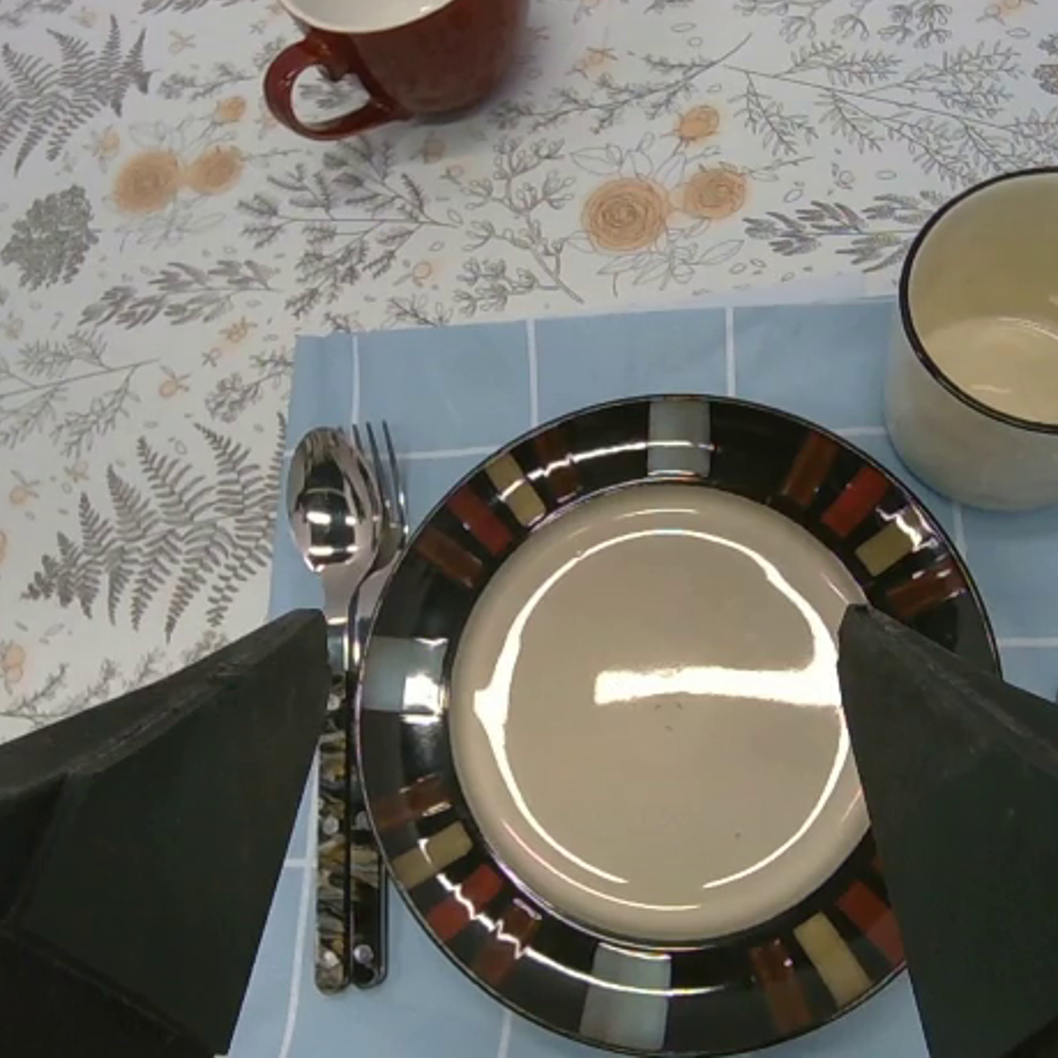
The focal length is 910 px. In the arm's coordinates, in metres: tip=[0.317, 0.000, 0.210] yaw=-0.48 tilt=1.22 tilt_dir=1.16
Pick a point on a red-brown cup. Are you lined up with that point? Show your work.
Red-brown cup: pixel (422, 26)
Spot straight below the gripper: (697, 743)
Offset right in the picture ≈ -0.092 m
Offset up in the picture ≈ 0.276 m
Picture right, in the arm's axes = (cos(yaw), sin(yaw)) = (cos(-0.48), sin(-0.48)) = (0.887, -0.462)
Picture up, in the arm's axes = (-sin(yaw), cos(yaw)) = (0.462, 0.887)
Move = offset right × picture right + offset up × picture up = -0.092 × (0.887, -0.462) + 0.276 × (0.462, 0.887) = (0.046, 0.287) m
New position = tip + move = (0.317, 0.000) + (0.046, 0.287) = (0.363, 0.287) m
Distance to move = √(0.046² + 0.287²) = 0.291 m
Lined up (within 0.02 m)? 0.291 ≥ 0.02, so no
